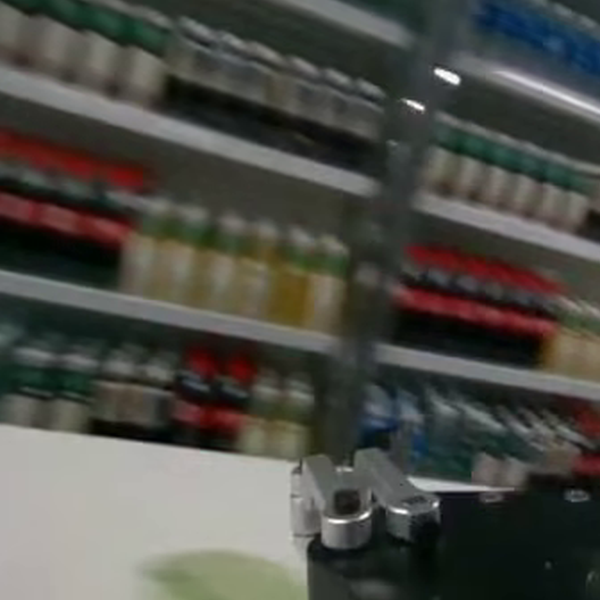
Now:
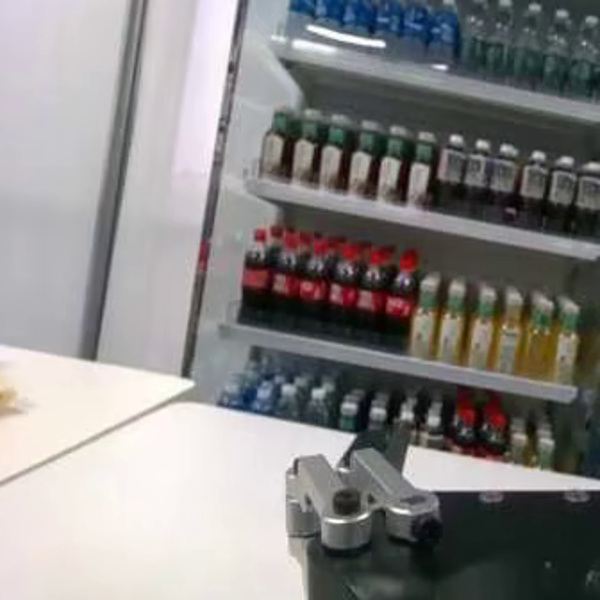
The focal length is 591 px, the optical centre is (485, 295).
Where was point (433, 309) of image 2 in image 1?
[157, 238]
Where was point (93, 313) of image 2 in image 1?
out of view
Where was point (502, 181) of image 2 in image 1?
[258, 89]
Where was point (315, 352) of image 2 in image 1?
out of view
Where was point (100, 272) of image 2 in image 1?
out of view
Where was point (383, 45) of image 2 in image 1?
out of view
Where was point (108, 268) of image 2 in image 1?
out of view
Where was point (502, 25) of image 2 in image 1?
out of view
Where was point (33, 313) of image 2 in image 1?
out of view
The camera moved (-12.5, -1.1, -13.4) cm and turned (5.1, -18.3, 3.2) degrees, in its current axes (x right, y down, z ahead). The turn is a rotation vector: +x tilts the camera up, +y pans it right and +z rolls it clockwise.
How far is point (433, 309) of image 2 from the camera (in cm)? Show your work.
Same point in image 1: (157, 238)
Lens distortion: small
Corrected for the turn = (157, 238) rotated by (-5.1, 18.3, -3.2) degrees = (373, 306)
Parallax in x = 373 - 433 = -60 px
Pixels from centre = 373 - 485 = -112 px
Depth = (focal length · move right - pixels from centre · move ahead) / parallax = (591 · (-12.5) - (-112) · (-13.4)) / (-60) = (-7387.5 - 1500.8) / (-60) = -8888.3 / (-60) = 148.1 cm
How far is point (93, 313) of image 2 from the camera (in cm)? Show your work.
Same point in image 1: out of view, so can't triangulate
Estimated depth ≈ 209.0 cm
